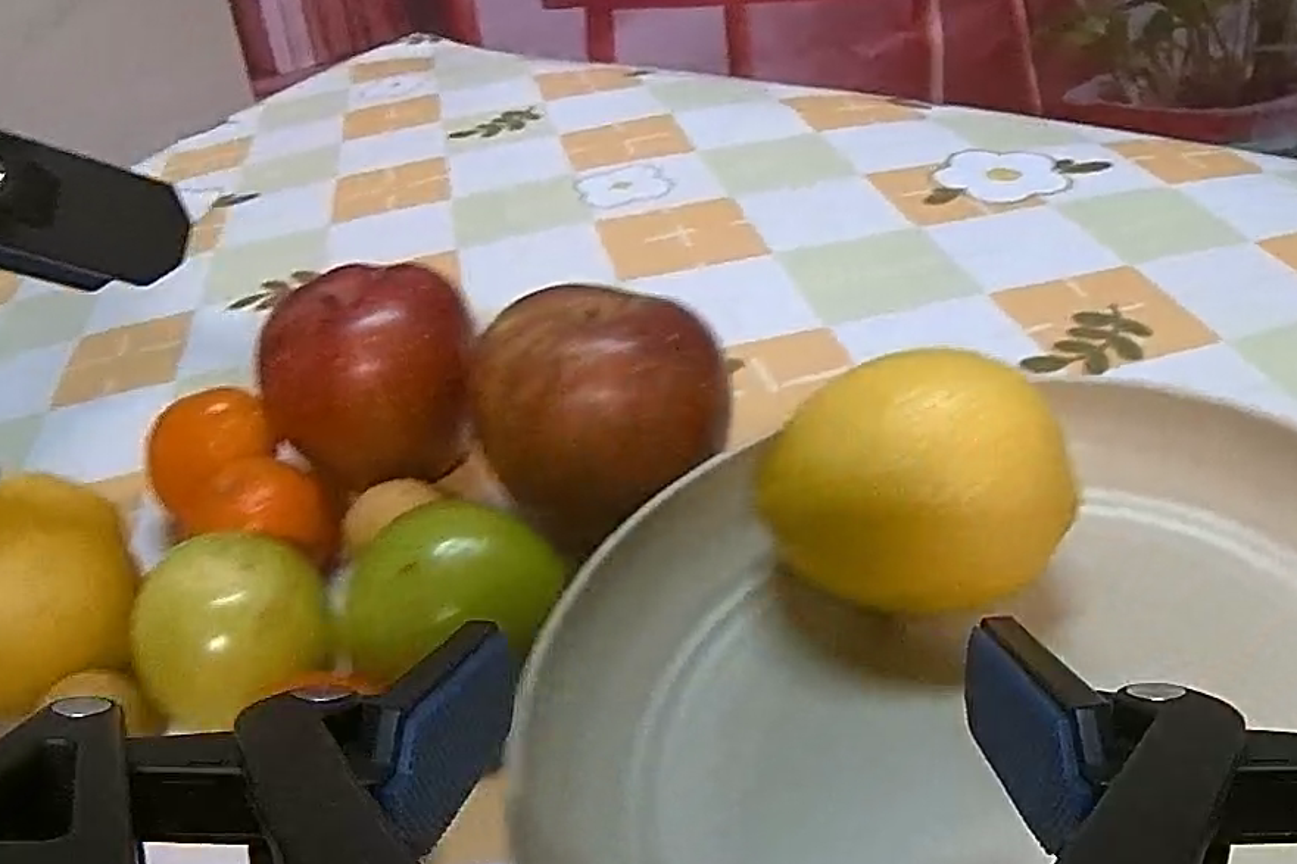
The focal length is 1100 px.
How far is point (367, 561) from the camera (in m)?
0.218
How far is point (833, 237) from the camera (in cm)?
40.4
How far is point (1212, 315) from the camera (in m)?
0.334
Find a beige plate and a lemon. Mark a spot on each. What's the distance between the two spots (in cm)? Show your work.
Beige plate: pixel (736, 757), depth ≈ 20.7 cm
Lemon: pixel (917, 484), depth ≈ 20.7 cm
Gap in the image plane ≈ 6.4 cm
Depth gap = 20.7 − 20.7 = 0.0 cm
Total distance = √(gap in the image plane² + depth gap²) = √(6.4² + 0.0²) = 6.4 cm
